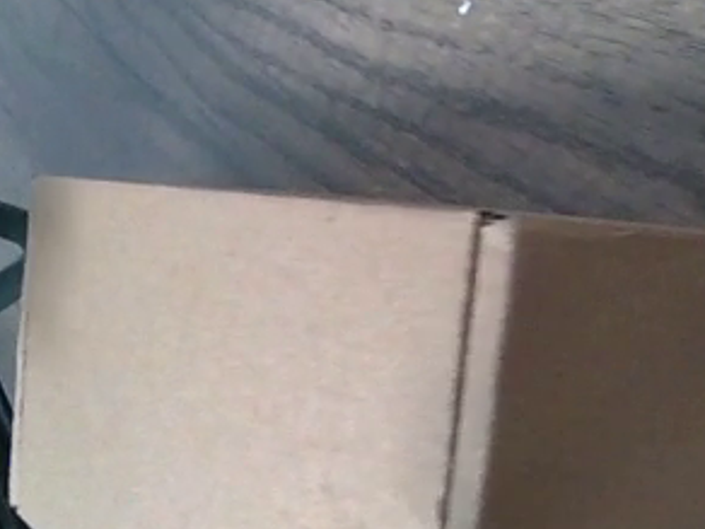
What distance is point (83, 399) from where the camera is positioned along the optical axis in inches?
8.29

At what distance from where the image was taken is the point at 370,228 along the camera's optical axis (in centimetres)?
12.2

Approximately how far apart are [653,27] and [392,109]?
7.1 centimetres

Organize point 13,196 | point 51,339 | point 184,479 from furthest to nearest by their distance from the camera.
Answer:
1. point 13,196
2. point 51,339
3. point 184,479

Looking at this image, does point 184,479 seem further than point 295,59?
No

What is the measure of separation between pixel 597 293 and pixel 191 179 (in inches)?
7.88

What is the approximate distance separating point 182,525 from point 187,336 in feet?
0.109

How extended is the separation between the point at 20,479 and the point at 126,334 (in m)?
0.083

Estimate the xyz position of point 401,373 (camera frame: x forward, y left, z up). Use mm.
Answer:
(116, -6, -13)

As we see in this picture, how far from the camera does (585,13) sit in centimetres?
16.2

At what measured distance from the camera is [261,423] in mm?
144

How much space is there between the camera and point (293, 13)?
0.805ft

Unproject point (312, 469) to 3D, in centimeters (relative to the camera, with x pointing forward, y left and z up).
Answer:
(13.2, 0.5, -2.9)

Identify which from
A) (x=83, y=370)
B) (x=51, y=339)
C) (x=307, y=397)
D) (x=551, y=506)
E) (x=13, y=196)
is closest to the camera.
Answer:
(x=551, y=506)

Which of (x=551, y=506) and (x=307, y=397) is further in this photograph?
(x=307, y=397)

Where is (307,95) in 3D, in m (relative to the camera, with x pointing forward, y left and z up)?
(0.238, 0.011, 0.042)

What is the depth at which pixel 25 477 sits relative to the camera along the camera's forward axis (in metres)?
0.245

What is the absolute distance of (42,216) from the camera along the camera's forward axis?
242 mm

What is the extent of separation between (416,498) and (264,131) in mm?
160

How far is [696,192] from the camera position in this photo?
5.55 inches

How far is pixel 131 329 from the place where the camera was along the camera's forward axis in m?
0.189

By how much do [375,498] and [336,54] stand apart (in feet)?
0.443

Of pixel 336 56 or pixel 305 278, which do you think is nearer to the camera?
pixel 305 278
